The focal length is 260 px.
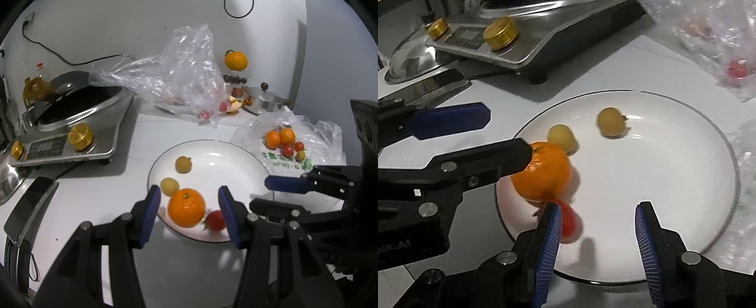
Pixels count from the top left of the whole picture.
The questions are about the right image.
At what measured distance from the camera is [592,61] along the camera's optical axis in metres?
0.358

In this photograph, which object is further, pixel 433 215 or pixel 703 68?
pixel 703 68

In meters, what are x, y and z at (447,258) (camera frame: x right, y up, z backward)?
(-0.098, -0.084, -0.182)

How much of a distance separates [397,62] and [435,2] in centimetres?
63.0

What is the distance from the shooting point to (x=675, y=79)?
29.5 cm

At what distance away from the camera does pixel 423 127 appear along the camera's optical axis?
5.58 inches

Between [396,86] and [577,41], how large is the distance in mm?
429

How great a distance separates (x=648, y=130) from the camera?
22.4 cm

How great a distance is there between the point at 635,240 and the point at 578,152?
0.095 m

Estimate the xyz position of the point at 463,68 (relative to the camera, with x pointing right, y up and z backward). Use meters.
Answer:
(-0.191, 0.149, -0.425)

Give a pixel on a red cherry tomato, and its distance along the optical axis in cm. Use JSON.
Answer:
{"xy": [569, 221], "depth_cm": 16.1}

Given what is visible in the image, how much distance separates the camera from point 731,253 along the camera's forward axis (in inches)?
5.35

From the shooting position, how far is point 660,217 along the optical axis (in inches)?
6.63

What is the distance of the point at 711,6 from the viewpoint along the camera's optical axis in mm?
249

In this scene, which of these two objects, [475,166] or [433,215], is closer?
[433,215]

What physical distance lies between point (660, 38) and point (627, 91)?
22.8 cm

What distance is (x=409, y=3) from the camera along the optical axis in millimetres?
870

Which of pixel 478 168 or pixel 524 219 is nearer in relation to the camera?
pixel 478 168
